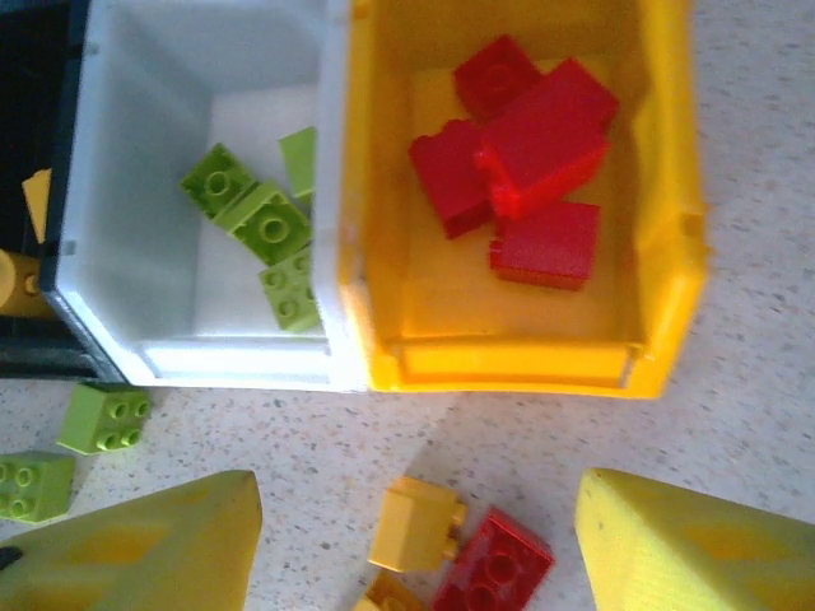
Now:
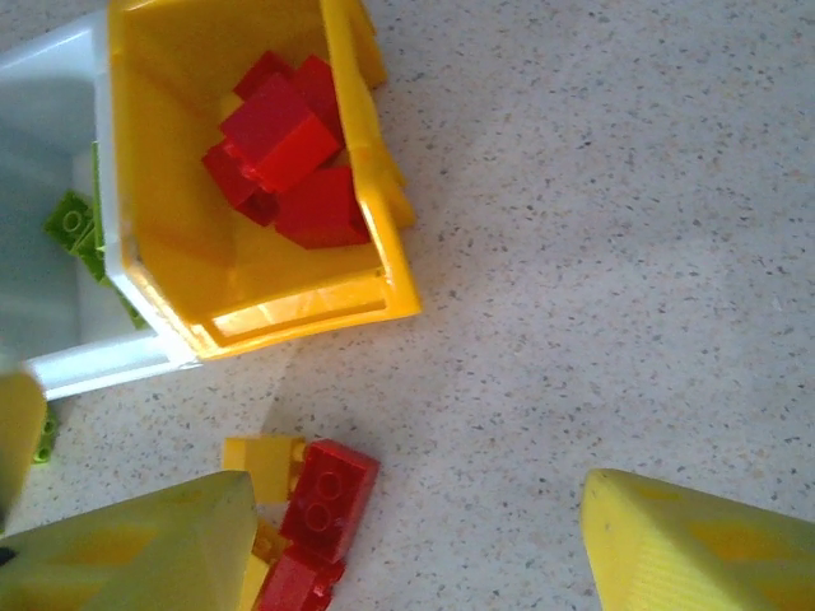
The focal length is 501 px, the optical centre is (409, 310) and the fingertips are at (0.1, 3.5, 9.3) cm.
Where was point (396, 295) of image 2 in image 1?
[641, 378]
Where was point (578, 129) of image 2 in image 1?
out of view
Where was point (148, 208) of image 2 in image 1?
[373, 211]
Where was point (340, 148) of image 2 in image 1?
[583, 179]
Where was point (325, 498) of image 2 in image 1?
[494, 582]
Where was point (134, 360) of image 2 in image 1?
[284, 372]
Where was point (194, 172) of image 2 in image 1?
[393, 160]
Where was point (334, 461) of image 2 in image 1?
[513, 543]
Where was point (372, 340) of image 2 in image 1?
[560, 403]
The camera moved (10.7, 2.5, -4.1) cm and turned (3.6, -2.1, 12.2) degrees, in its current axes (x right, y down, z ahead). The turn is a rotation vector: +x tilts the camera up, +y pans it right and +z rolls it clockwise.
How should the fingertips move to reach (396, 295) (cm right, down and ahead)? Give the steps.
In image 1: (641, 378)
Lens distortion: small
With the camera's turn undone = (641, 378) rotated by (-3.6, 2.1, -12.2) degrees = (678, 358)
Disparity in x = 678 - 396 = 282 px
Pixels from centre = 678 - 409 = 269 px
Depth = (focal length × move right - pixels from centre × move ahead) / disparity = (501 × 10.7 - 269 × (-4.1)) / 282 = (5360.7 - (-1102.9)) / 282 = 6463.6 / 282 = 22.9 cm
Right of the camera = (x - centre x) × depth / focal length = (396 - 409) × 22.9 / 501 = -0.6 cm
Down from the camera = (y - centre y) × depth / focal length = (295 - 310) × 22.9 / 501 = -0.7 cm
Offset = (right, down, depth) - fingertips = (-0.6, -0.7, 22.9) - (0.1, 3.5, 9.3) = (-0.7, -4.2, 13.6) cm
Between the fingers? no
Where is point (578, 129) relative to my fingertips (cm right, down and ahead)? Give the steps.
In image 1: out of view, so can't triangulate
Estimated depth ≈ 25.4 cm
Right of the camera ≈ 8.7 cm
Down from the camera ≈ -9.3 cm
Offset = (right, down, depth) - fingertips = (8.7, -9.3, 25.4) - (0.1, 3.5, 9.3) = (8.6, -12.8, 16.1) cm
Between the fingers? no
